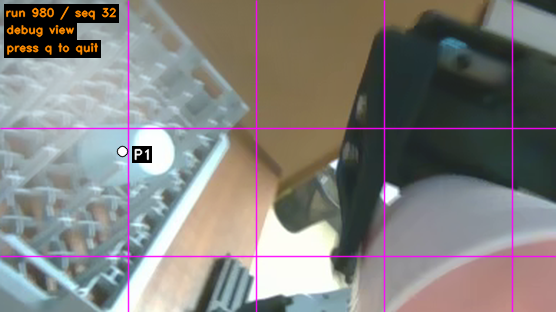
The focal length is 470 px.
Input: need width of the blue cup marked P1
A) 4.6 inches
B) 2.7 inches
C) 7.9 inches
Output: B)
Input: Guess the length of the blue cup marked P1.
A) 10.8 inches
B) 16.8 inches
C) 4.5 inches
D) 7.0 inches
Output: C)
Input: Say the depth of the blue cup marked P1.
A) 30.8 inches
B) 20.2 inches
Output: B)
